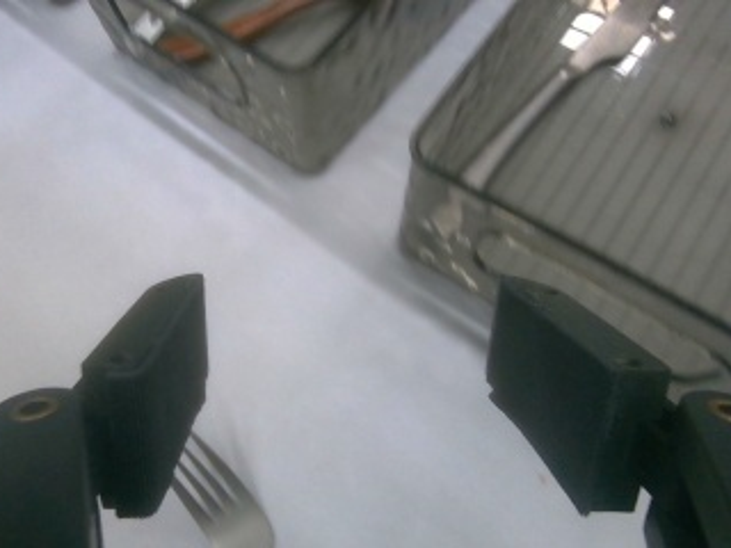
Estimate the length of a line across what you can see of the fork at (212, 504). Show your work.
Real size: about 2.3 cm
Endpoints: (195, 517), (241, 484)
Apparent size = sqrt((241 - 195)^2 + (517 - 484)^2) = 57 px
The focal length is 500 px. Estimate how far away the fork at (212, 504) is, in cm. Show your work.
Distance from the camera = focal length * real size / apparent size = 500 * 2.3 / 57 = 20.2 cm
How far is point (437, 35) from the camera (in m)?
0.26
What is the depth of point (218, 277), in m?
0.23
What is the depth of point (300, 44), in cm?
27.0
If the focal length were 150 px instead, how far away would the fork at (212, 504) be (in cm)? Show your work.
Distance from the camera = focal length * real size / apparent size = 150 * 2.3 / 57 = 6.1 cm
